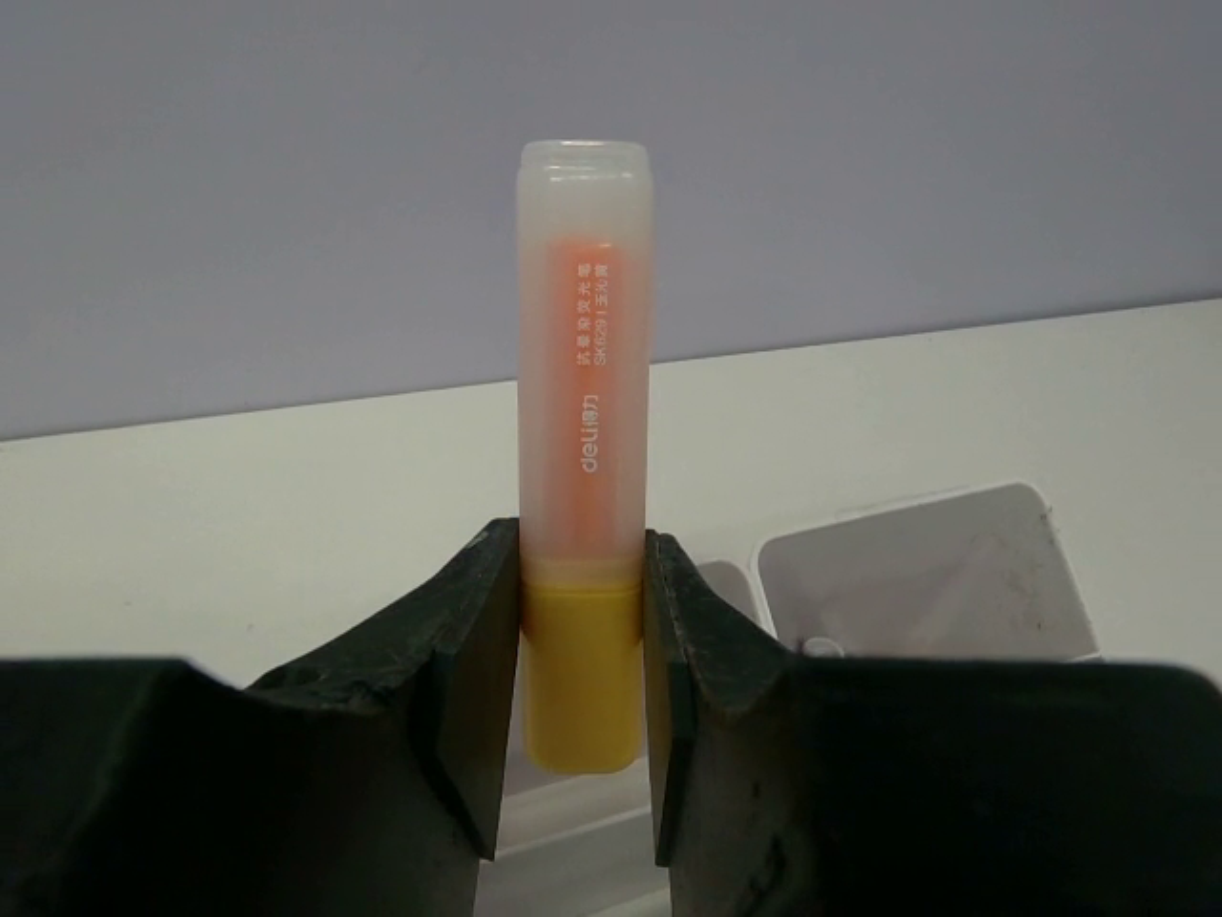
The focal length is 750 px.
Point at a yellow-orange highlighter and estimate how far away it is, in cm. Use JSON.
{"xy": [583, 190], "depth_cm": 11.9}
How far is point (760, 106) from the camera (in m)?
0.338
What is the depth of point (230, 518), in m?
0.343
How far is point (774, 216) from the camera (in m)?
0.388
